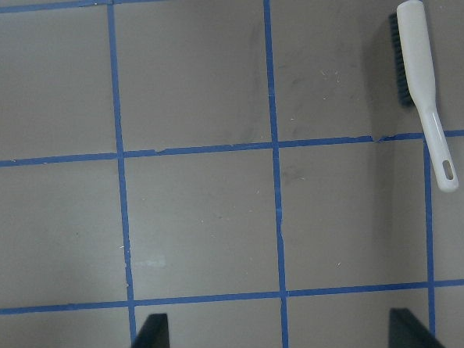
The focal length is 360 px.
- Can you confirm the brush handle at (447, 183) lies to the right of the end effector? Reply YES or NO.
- YES.
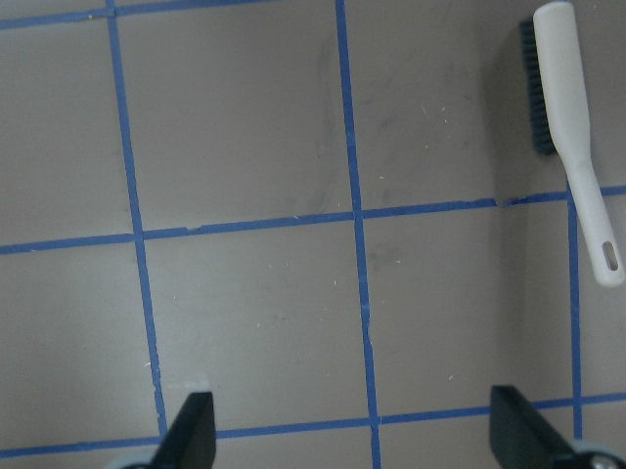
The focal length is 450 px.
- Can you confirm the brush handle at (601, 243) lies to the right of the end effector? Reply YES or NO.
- YES.
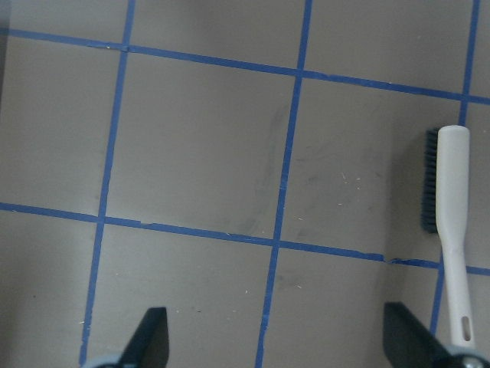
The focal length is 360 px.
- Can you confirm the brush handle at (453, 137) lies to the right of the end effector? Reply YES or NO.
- YES.
